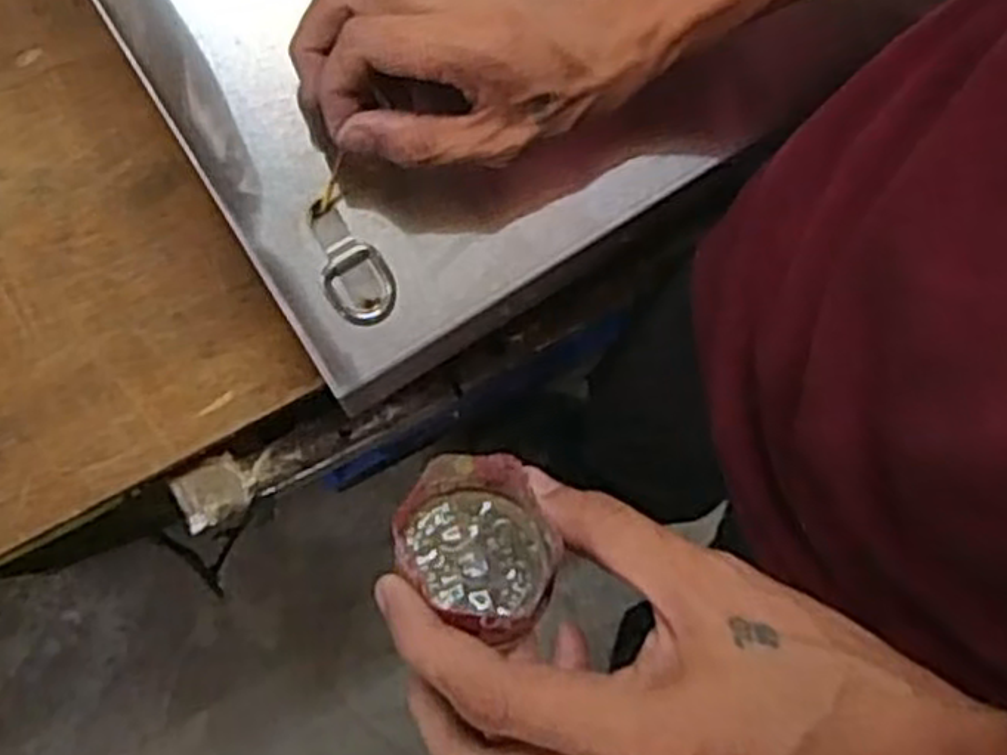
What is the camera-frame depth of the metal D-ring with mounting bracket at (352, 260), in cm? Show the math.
Opposite edges: (312, 202), (384, 322)
Actual size across the line of sight ≈ 6.4 cm
Size in the image = √((384 − 312)² + (322 − 202)²) = 140 px
Focal length ≈ 1030 px
Distance from the camera = focal length × actual size / size in the image = 1030 × 6.4 / 140 = 47.1 cm
